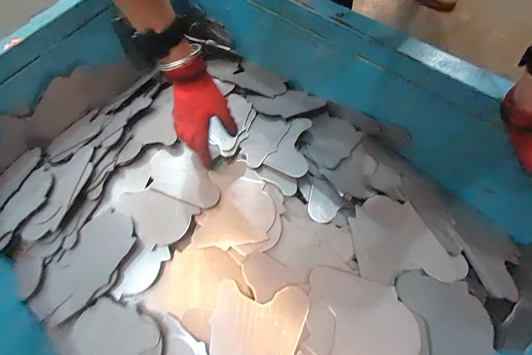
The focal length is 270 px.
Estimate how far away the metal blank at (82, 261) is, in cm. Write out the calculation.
Edges: (129, 217), (38, 316)
True span ≈ 21.0 cm
Span in the image = √((129 − 38)² + (316 − 217)²) = 134 px
Depth = focal length × true span / span in the image = 270 × 21.0 / 134 = 42.3 cm
